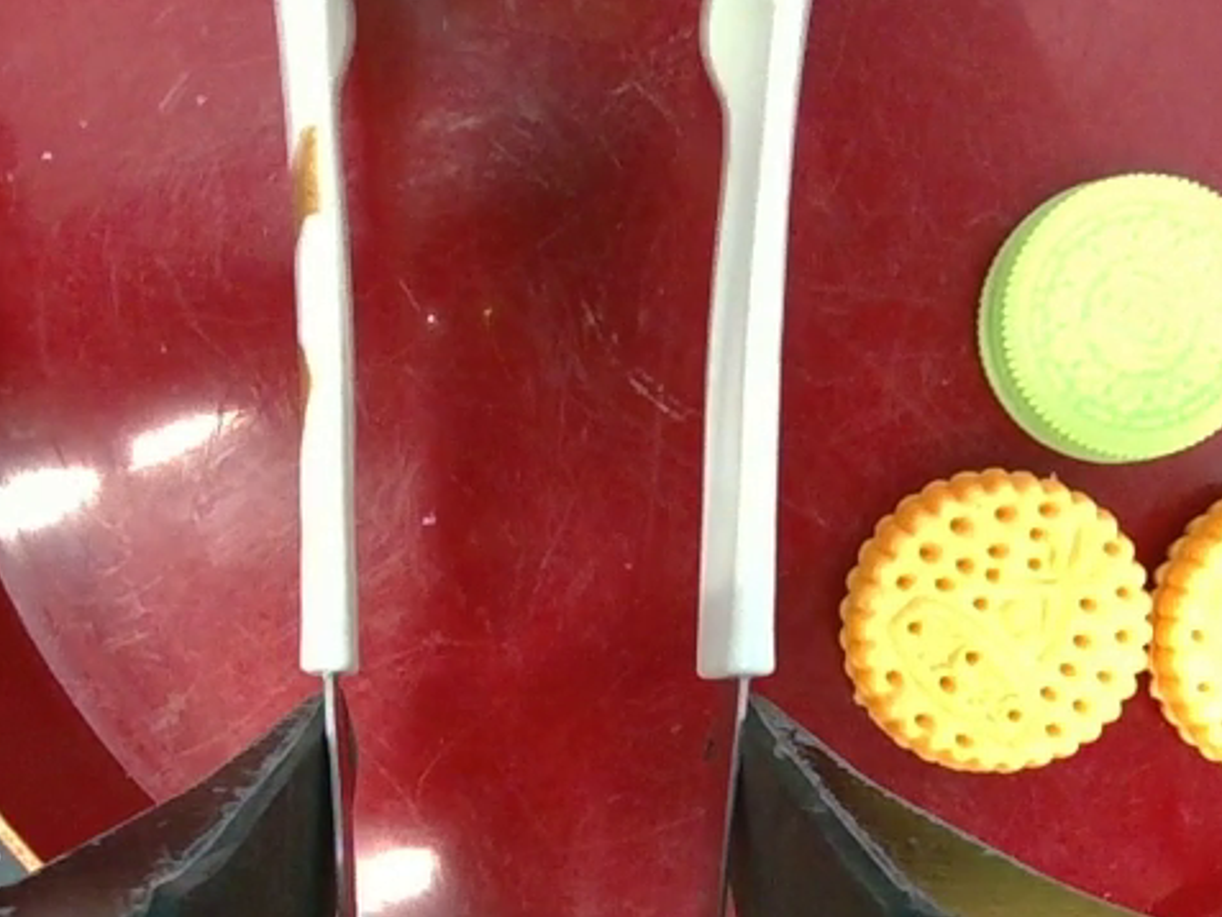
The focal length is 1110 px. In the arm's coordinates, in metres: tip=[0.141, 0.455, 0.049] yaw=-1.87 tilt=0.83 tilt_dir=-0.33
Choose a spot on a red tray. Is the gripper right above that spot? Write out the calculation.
Red tray: at (21, 190)
Spot straight below the gripper: (531, 681)
Offset right in the picture ≈ -0.081 m
Offset up in the picture ≈ 0.079 m
Picture right, in the arm's axes = (cos(yaw), sin(yaw)) = (cos(-1.87), sin(-1.87)) = (-0.295, -0.956)
Picture up, in the arm's axes = (-sin(yaw), cos(yaw)) = (0.956, -0.295)
Move = offset right × picture right + offset up × picture up = -0.081 × (-0.295, -0.956) + 0.079 × (0.956, -0.295) = (0.099, 0.054) m
Target = tip + move = (0.141, 0.455) + (0.099, 0.054) = (0.240, 0.509) m
Length of the move = √(0.099² + 0.054²) = 0.113 m
Lined up (within 0.02 m)? 0.113 ≥ 0.02, so no
